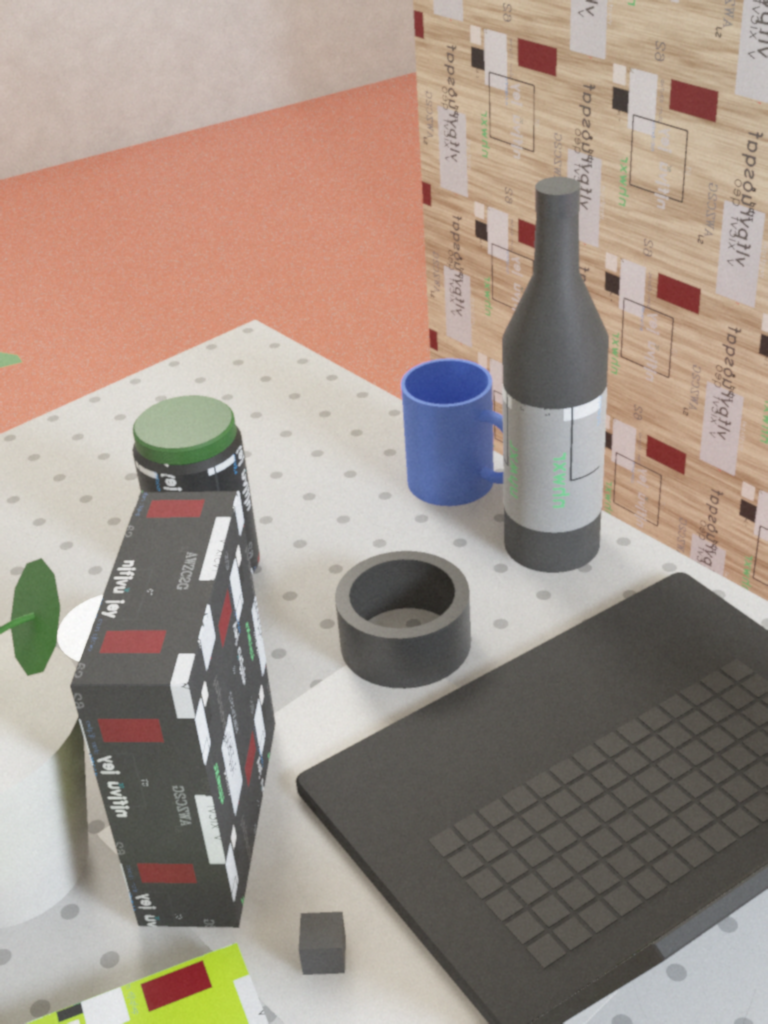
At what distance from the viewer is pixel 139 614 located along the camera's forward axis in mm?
708

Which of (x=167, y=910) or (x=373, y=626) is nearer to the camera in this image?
(x=167, y=910)

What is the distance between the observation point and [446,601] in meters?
0.976

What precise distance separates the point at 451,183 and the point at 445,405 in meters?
0.482

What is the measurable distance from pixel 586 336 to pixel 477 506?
0.749ft

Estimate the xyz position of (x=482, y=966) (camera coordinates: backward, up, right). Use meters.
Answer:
(-0.737, -0.253, 0.055)

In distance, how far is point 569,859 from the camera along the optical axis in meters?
0.791

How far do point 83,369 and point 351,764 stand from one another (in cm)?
209.4

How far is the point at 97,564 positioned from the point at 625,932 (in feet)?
1.728

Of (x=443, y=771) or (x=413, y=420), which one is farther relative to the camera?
(x=413, y=420)

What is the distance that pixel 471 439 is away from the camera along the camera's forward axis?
1068 millimetres

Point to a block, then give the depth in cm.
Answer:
(322,943), 74.1 cm

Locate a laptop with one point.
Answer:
[570, 803]

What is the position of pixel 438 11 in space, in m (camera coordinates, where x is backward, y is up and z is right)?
(-1.339, 0.507, 0.055)

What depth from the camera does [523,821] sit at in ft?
2.681

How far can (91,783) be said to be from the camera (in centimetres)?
88.1

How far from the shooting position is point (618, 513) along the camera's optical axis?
1470 mm

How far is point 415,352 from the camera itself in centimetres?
277.9

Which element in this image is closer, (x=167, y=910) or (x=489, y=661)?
(x=167, y=910)
